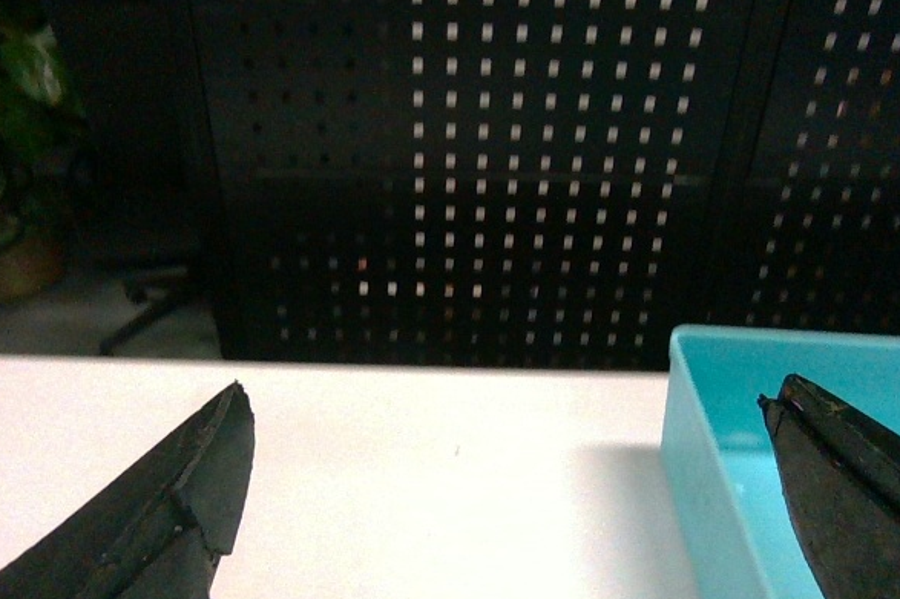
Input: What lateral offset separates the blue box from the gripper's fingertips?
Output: 12.2 cm right.
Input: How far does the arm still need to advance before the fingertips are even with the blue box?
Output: 14.0 cm.
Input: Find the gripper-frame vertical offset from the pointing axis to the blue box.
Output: 17.4 cm down.
